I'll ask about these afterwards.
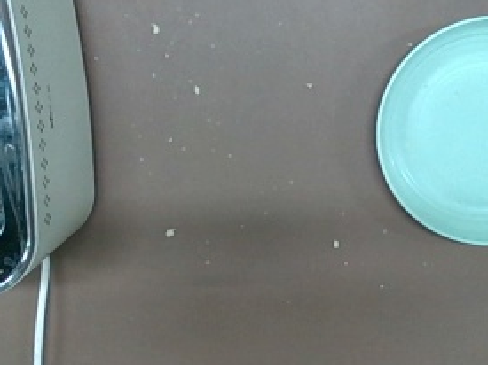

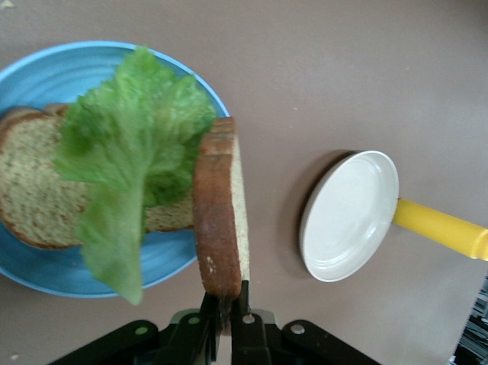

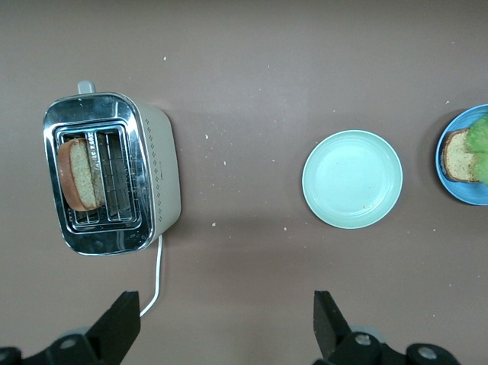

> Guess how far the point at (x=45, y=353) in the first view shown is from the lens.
66.2 cm.
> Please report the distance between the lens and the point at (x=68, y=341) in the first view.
65.9 cm.
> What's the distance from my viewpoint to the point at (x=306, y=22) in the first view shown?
59.6 cm.
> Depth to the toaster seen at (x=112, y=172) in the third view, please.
47.7 cm.
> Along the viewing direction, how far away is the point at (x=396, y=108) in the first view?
59.6 cm.
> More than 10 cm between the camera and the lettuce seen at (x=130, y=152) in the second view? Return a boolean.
True
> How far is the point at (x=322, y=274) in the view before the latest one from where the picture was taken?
43.0 cm.
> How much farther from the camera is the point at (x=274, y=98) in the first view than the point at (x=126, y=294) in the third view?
46.2 cm.
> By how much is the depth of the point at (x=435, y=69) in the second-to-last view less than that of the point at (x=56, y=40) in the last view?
13.5 cm.
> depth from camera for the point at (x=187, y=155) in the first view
62.2 cm.
